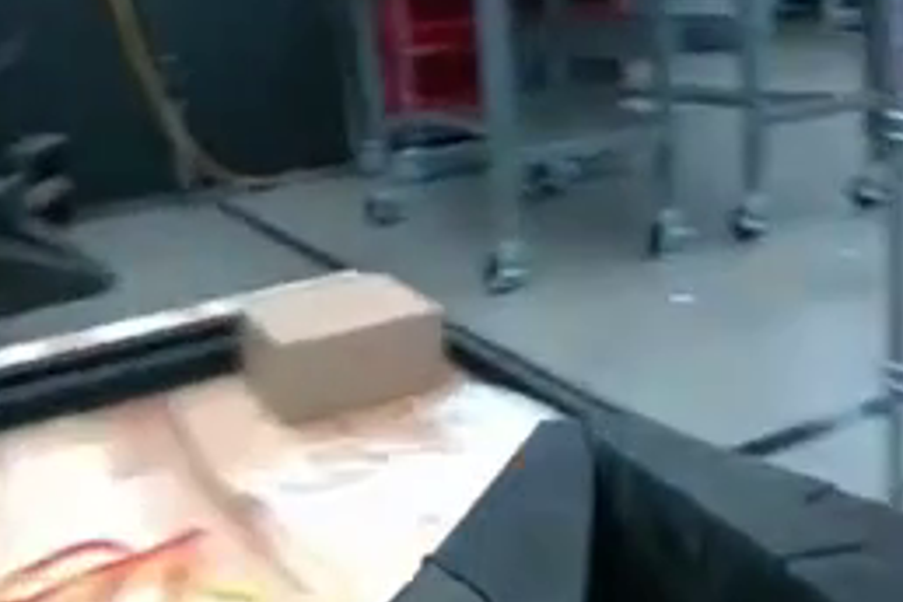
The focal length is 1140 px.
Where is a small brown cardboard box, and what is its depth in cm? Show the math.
Position in the image: (341, 334)
Endpoints: (242, 367), (440, 320)
Span in pixels = √((440 - 242)² + (367 - 320)²) = 204 px
Physical span ≈ 13.0 cm
Depth = focal length × physical span / span in pixels = 1140 × 13.0 / 204 = 72.6 cm
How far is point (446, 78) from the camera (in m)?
4.925
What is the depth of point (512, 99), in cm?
354.4
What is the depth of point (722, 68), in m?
4.325
